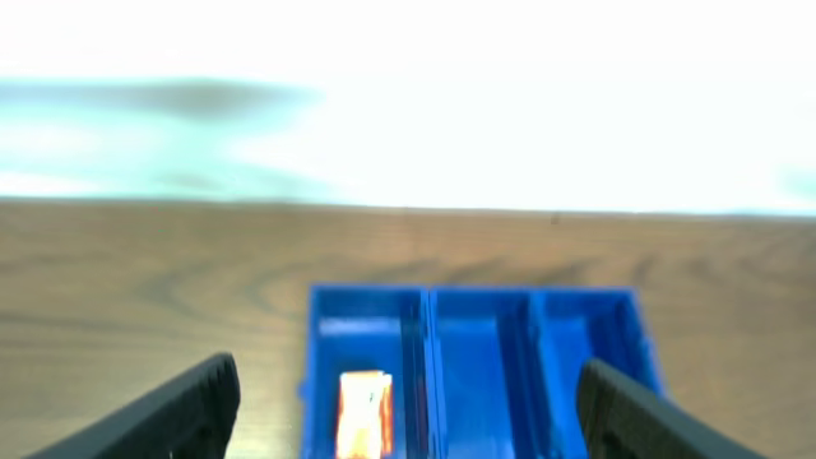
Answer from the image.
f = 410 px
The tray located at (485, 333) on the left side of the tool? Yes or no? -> No.
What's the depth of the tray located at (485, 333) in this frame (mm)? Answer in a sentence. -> Along the camera's viewing axis, the tray located at (485, 333) is 428 mm out.
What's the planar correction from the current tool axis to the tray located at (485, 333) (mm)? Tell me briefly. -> Shift 72 mm to the right and 212 mm down.
